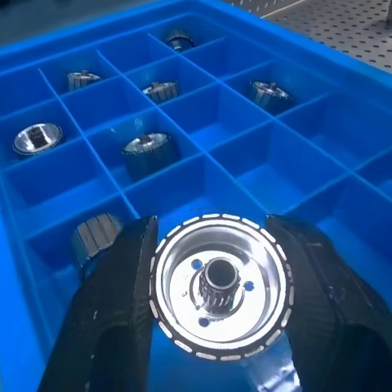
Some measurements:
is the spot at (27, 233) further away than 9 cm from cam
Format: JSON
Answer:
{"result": true}
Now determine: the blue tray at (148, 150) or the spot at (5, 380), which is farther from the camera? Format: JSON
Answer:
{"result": "blue tray at (148, 150)"}
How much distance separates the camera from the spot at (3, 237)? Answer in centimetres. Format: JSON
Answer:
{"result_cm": 13.4}
